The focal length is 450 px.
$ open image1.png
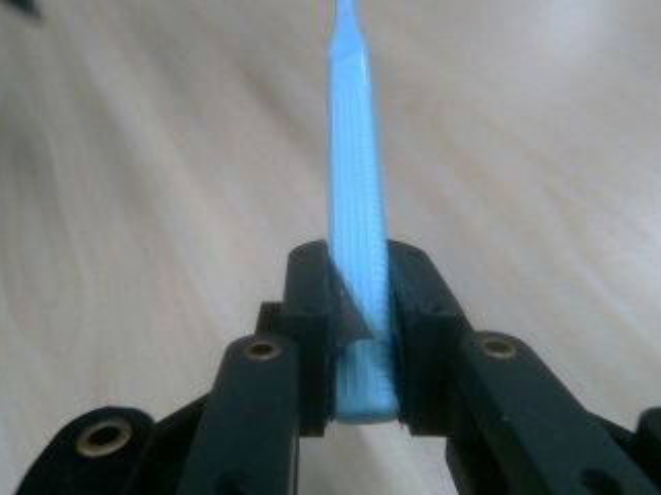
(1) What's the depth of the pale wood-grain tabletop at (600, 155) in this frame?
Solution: 21.1 cm.
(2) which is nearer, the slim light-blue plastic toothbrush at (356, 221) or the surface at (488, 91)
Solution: The slim light-blue plastic toothbrush at (356, 221).
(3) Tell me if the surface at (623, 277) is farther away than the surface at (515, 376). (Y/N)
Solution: Y.
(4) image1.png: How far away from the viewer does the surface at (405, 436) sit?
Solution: 13.3 cm.
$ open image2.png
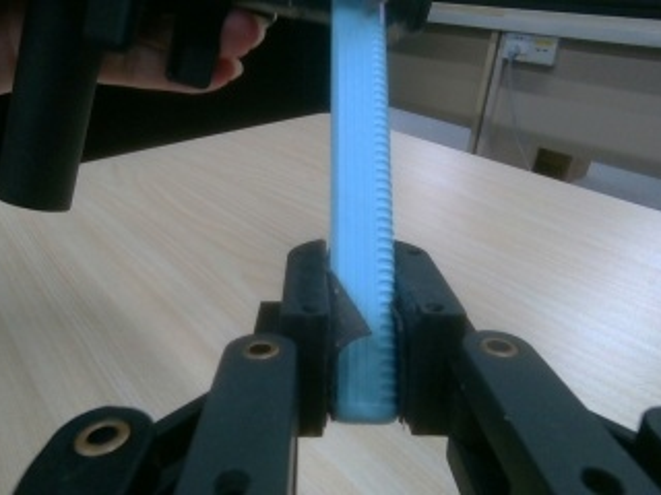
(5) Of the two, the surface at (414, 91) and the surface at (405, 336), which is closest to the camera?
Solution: The surface at (405, 336).
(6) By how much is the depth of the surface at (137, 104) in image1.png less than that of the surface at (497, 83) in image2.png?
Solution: 135.5 cm.
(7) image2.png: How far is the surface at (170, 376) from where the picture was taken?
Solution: 22.6 cm.
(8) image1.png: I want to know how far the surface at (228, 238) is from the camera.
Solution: 17.8 cm.
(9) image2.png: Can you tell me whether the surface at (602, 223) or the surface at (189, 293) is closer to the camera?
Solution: The surface at (189, 293).
